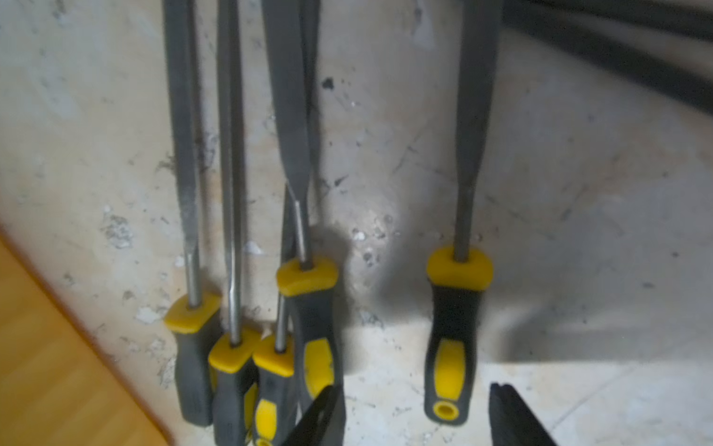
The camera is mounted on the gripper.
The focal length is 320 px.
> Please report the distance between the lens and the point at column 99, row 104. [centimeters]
Close to 10.4 centimeters.
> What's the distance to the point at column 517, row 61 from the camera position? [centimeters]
6.1 centimeters.
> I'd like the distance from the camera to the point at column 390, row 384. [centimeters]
I'd say 12.1 centimeters.
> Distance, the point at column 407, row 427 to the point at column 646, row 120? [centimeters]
Roughly 13.0 centimeters in a straight line.
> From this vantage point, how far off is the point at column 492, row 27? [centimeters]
Depth: 6.0 centimeters.
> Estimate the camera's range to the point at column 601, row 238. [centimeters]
7.1 centimeters, roughly.
